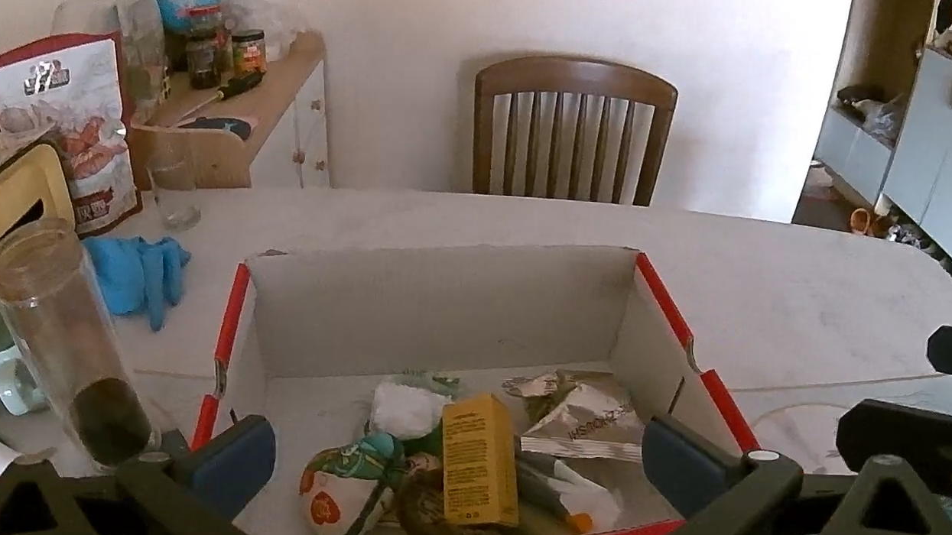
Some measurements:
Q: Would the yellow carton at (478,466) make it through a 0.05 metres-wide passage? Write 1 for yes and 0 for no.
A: 1
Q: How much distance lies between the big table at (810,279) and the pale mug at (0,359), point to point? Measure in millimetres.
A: About 675 millimetres.
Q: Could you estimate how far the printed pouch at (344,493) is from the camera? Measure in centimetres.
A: About 26.0 centimetres.
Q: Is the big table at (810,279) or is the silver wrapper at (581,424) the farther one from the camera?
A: The big table.
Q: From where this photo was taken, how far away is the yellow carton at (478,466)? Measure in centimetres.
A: About 26.2 centimetres.
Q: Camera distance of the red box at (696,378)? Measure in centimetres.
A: About 27.9 centimetres.
